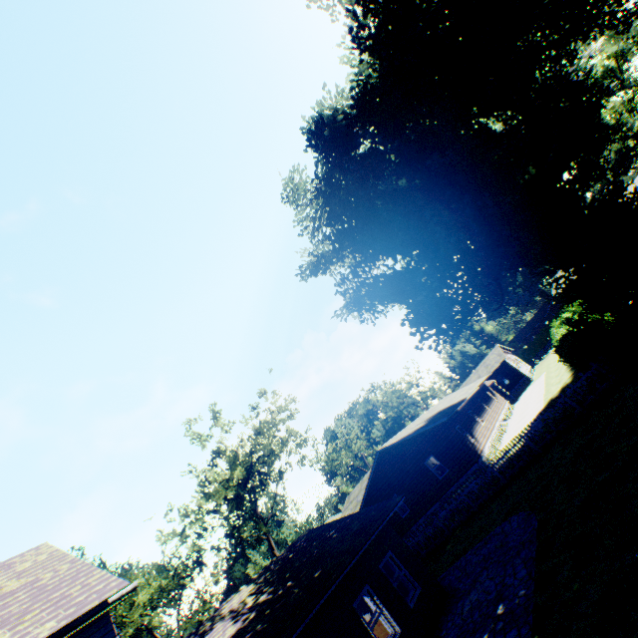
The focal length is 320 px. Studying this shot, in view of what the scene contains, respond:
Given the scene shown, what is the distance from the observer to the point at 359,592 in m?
11.0

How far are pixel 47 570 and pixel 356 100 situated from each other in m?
24.3

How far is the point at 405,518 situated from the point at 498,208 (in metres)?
24.8

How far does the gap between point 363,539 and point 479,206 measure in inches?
858

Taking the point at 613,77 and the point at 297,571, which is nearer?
the point at 297,571

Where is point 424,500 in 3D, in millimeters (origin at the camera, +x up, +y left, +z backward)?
(-14293, -8263, -25062)

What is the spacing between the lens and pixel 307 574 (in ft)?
36.9

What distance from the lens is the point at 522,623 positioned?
7672 mm

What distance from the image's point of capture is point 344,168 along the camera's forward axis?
81.8 ft

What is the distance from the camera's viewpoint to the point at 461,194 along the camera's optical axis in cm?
2394

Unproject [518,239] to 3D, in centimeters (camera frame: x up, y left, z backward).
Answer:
(561, -1415, -2258)

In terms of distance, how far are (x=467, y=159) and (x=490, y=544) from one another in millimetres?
22399

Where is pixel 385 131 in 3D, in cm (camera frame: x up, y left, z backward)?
(1267, -447, -2152)

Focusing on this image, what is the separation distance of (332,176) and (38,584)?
2621 centimetres

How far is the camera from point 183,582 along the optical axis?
133 feet

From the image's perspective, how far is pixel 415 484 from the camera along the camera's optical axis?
83.6 ft

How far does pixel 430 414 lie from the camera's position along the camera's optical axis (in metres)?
31.8

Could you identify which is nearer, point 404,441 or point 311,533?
point 311,533

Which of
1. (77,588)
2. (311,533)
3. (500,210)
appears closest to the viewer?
(77,588)

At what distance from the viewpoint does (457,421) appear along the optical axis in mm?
26953

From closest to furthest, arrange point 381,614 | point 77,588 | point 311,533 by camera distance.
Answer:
point 77,588 → point 381,614 → point 311,533

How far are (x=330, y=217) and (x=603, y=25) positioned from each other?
1851 cm
